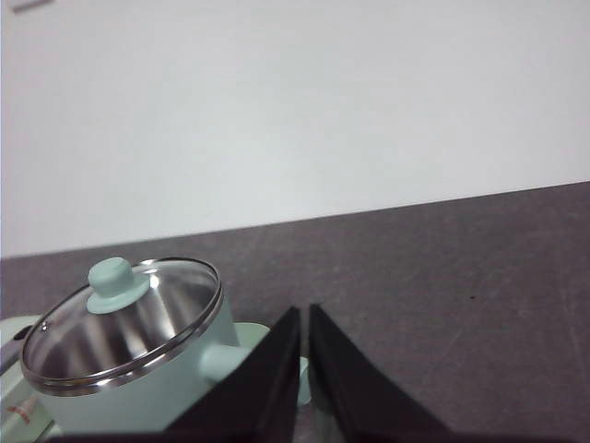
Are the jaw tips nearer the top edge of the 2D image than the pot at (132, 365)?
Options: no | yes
yes
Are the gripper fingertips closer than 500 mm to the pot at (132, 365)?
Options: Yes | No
Yes
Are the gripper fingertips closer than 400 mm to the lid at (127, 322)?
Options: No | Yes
Yes
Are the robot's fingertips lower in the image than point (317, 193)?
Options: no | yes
yes
